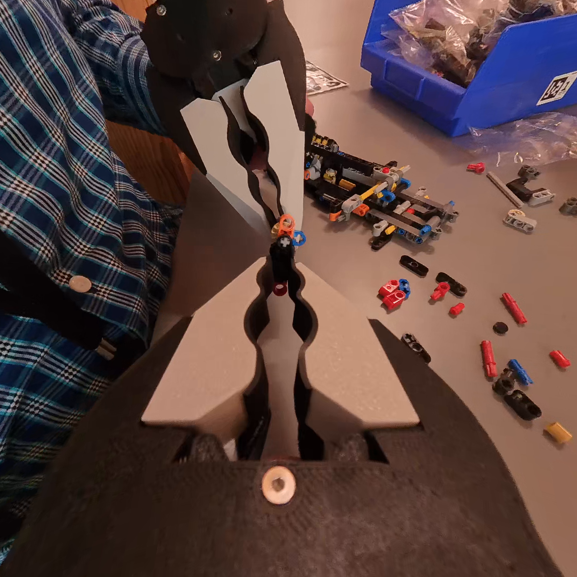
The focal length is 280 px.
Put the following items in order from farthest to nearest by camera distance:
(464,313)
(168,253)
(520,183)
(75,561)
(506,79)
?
1. (506,79)
2. (520,183)
3. (168,253)
4. (464,313)
5. (75,561)

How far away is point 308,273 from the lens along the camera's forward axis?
119 millimetres

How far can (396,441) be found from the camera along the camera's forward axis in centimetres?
6.1

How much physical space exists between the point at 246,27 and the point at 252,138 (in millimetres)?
56

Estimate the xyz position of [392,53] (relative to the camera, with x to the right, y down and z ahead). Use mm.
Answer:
(147, -334, 407)

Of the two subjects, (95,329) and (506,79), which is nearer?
(95,329)

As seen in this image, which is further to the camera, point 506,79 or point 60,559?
point 506,79

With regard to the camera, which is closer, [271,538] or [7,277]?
[271,538]

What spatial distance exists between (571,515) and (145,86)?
40.5 centimetres

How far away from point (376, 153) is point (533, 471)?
1.033ft

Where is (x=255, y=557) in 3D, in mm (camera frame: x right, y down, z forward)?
(-5, 40, 41)

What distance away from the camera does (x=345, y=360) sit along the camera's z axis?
0.079 metres

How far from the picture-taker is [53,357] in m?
0.140

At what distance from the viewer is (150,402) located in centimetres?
6.6

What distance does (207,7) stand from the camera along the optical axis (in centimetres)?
15.6

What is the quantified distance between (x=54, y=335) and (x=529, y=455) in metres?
0.253

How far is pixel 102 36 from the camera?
0.253 metres

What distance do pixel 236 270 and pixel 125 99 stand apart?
20.2cm

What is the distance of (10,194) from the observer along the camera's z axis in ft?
0.397

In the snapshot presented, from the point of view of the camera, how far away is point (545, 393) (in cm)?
16.9

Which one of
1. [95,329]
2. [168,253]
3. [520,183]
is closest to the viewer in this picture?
[95,329]

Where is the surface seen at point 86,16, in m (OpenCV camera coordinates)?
(-0.187, -0.250, 0.257)

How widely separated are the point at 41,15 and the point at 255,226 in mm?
156
